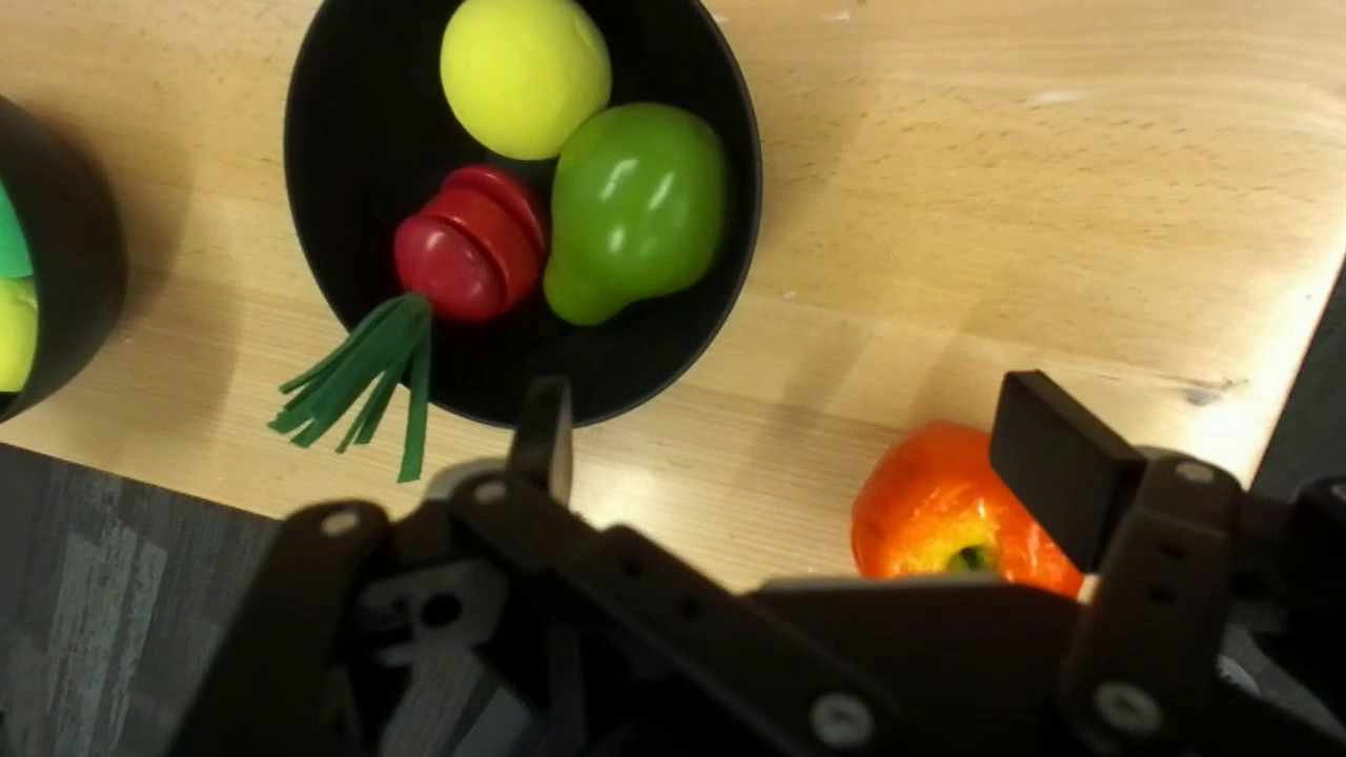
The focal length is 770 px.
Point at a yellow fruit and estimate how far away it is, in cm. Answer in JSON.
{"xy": [526, 66], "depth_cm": 25.5}
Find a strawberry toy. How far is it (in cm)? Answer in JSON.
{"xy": [469, 245], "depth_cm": 28.4}
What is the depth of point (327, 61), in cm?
27.4
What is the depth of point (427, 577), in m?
0.109
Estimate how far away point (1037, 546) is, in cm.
24.0
